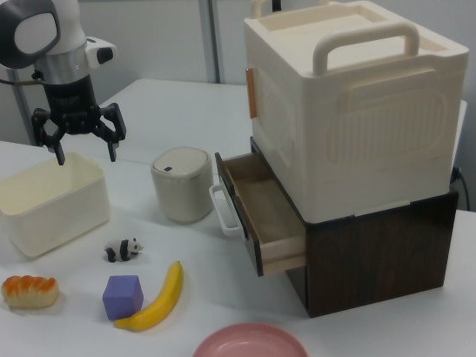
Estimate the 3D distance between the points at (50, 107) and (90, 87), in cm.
7.2
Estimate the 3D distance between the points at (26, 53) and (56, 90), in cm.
12.0
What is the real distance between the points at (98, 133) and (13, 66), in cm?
20.9
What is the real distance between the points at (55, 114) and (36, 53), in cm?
17.4
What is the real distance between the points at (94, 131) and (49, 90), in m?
0.103
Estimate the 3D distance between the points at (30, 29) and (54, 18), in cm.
4.3
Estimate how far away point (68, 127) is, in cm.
87.4
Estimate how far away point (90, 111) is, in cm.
86.6
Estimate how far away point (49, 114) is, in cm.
87.7
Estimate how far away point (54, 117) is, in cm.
87.3
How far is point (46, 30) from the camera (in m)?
0.708
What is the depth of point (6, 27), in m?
0.665
